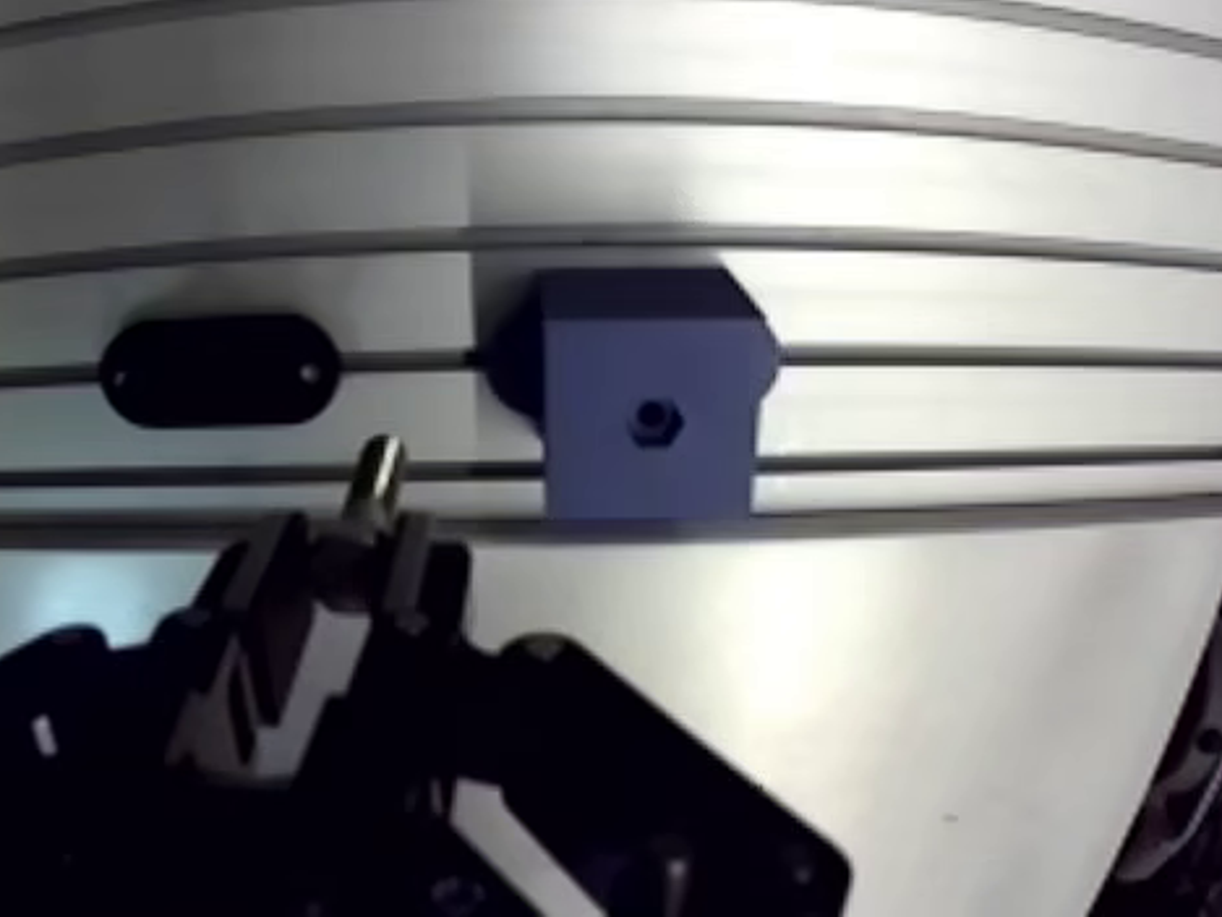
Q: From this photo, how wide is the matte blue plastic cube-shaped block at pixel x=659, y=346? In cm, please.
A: Something like 7.4 cm.
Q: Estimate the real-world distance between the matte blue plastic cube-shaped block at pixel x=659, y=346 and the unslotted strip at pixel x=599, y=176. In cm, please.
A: It comes to 8.5 cm.
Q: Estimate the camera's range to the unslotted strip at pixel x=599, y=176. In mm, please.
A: Around 374 mm.
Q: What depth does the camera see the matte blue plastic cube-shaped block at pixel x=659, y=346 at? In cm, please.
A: 33.1 cm.
